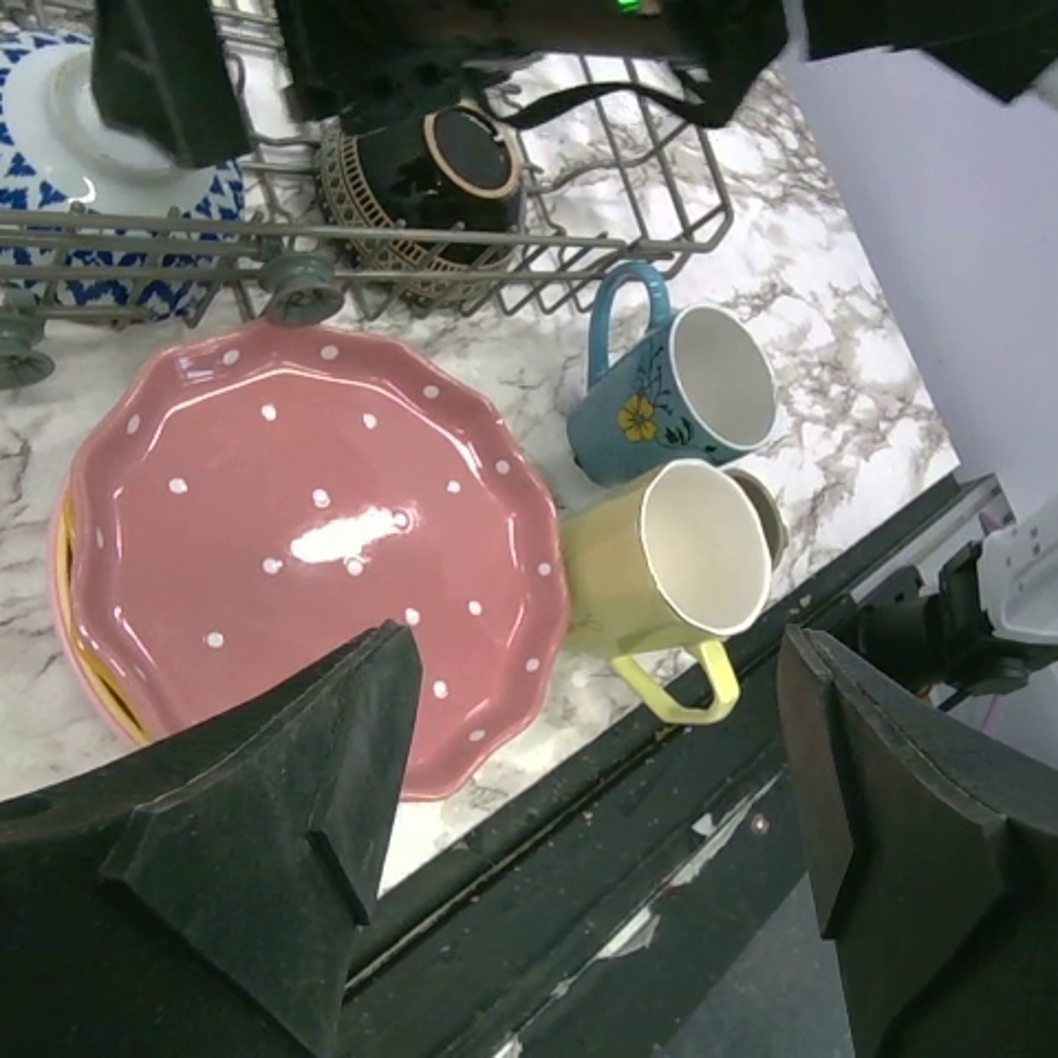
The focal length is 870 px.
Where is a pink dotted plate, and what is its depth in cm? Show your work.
Pixel: (287, 490)
Opposite edges: (71, 490), (567, 608)
Size in the image = sqrt((567 - 71)**2 + (608 - 490)**2) = 510 px
Real size ~ 19.8 cm
Depth = focal length * real size / size in the image = 870 * 19.8 / 510 = 33.8 cm
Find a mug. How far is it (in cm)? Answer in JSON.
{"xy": [644, 578], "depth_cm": 36.9}
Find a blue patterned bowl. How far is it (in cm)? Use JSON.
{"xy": [18, 137], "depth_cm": 30.1}
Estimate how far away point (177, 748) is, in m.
0.090
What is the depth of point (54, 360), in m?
0.338
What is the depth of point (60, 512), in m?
0.280
